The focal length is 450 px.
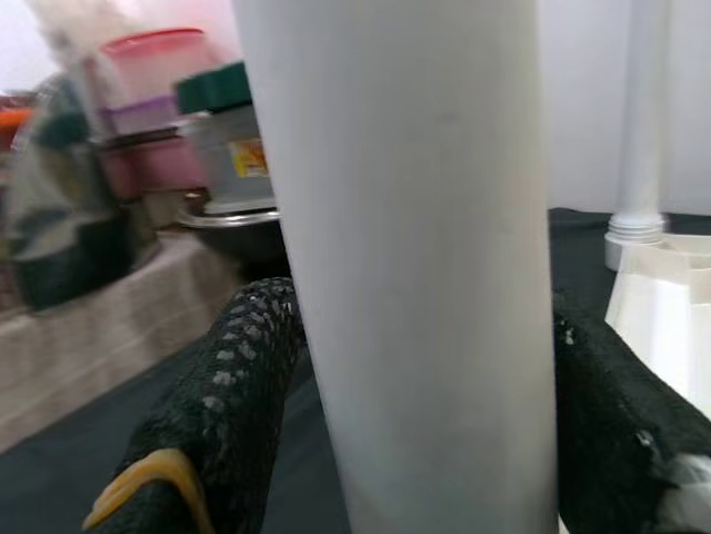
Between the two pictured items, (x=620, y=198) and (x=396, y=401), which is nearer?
(x=396, y=401)

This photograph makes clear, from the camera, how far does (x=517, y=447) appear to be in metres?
0.063

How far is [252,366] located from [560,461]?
0.049 meters

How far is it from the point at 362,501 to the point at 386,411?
1.8cm

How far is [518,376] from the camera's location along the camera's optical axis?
0.061m

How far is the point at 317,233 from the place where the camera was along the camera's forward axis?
0.196 ft

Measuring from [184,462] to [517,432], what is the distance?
4.4 cm

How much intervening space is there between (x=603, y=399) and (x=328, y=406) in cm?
3.9

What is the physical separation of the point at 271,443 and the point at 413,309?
0.032 meters

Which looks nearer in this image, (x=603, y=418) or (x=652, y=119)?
(x=603, y=418)

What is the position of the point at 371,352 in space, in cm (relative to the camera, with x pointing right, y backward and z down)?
(0.2, -6.1, 1.2)

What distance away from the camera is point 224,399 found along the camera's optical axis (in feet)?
0.201

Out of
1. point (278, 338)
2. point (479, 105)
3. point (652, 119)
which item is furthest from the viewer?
point (652, 119)

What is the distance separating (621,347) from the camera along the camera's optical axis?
66 mm

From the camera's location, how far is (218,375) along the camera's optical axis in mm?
64

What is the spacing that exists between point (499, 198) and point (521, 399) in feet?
0.091

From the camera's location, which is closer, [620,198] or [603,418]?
[603,418]

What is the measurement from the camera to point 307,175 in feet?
0.191

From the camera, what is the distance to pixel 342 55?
2.04 inches

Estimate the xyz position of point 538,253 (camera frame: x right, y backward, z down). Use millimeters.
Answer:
(25, -60, -1)

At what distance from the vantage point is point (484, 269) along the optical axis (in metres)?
0.057

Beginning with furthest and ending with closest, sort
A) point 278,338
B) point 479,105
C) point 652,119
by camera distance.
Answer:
point 652,119
point 278,338
point 479,105

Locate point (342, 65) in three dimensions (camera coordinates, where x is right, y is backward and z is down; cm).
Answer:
(-0.1, -5.2, -2.3)
